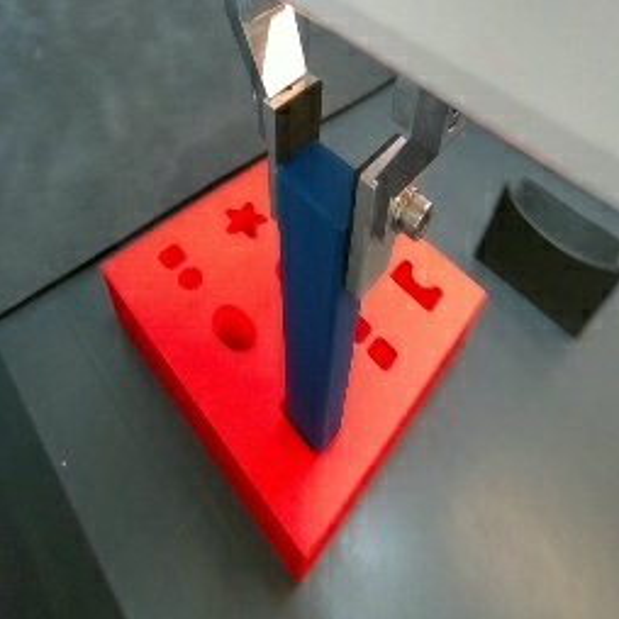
So how far away from us is the surface at (67, 191) in this picture? -> Around 13.6 in.
So how far away from us is the surface at (310, 145) in this picture? -> Around 5.6 in.
So how far away from us is the surface at (266, 74) in this picture? -> Around 4.9 in.
So how far away from us is the surface at (561, 449) in this picture? -> Around 12.5 in.
So how far away from us is the surface at (559, 549) in this picture? -> Around 10.9 in.
So how far away from us is the surface at (281, 135) in this picture? -> Around 5.2 in.
Looking at this photo, what's the depth of the surface at (361, 254)? -> Around 4.9 in.
